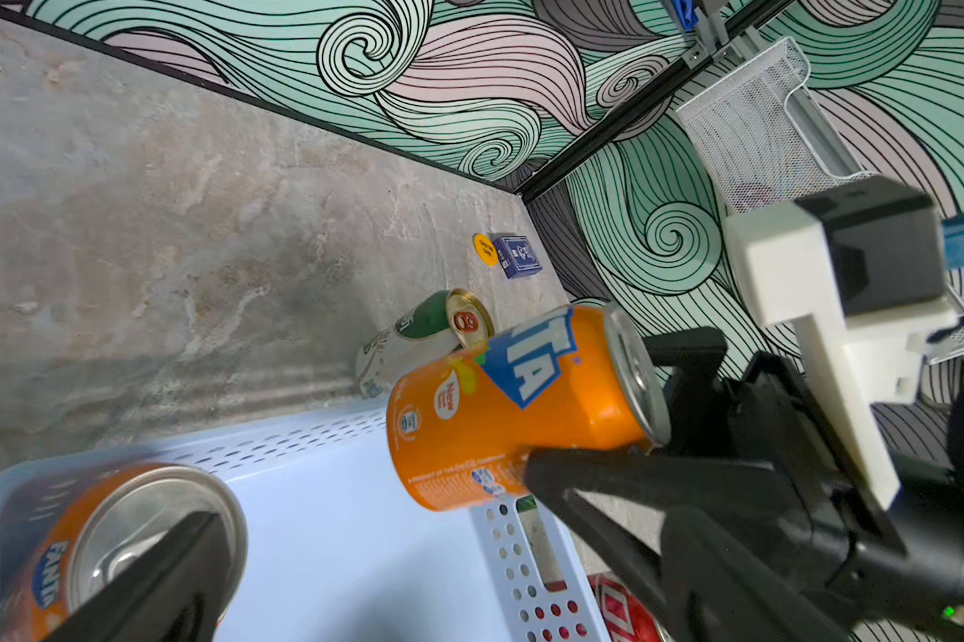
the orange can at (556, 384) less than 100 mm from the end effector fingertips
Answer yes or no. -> yes
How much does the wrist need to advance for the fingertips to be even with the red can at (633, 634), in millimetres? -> Around 125 mm to go.
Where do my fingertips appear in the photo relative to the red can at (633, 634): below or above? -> In the photo, the fingertips are above the red can at (633, 634).
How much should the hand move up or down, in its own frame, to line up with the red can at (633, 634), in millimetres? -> It's 287 mm down in the gripper's frame.
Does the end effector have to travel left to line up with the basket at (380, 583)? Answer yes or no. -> yes
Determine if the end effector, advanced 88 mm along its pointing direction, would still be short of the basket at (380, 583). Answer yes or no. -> yes
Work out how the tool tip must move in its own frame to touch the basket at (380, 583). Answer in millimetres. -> Shift 43 mm left, 236 mm down and 130 mm forward.
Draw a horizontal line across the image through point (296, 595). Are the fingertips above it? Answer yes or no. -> Yes.
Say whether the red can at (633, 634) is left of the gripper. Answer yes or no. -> no
